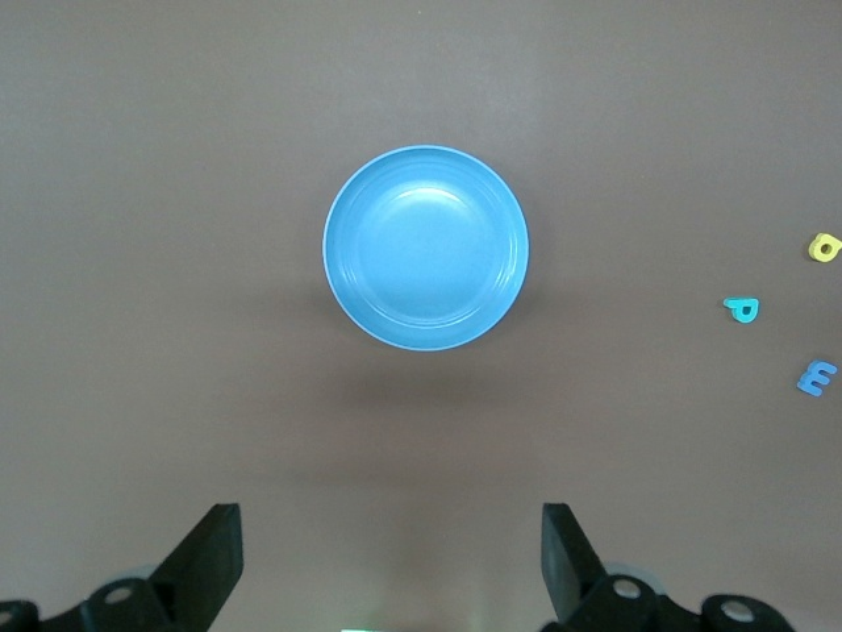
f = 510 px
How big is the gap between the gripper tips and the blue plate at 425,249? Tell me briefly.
Close to 0.371 meters.
